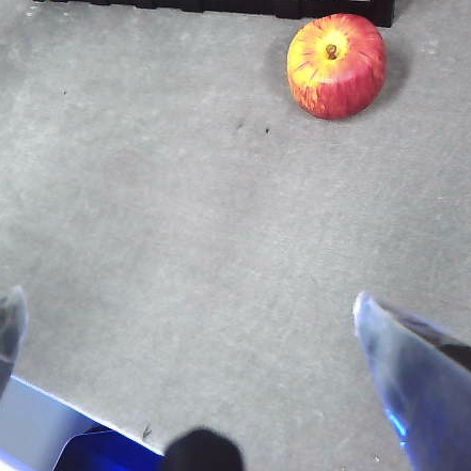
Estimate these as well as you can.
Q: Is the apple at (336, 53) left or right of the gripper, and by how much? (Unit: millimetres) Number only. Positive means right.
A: 100
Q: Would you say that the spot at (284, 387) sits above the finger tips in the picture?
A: no
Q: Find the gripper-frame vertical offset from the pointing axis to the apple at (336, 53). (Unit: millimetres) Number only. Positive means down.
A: -54
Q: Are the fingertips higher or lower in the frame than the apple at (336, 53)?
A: lower
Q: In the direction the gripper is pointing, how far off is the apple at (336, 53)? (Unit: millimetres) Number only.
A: 240
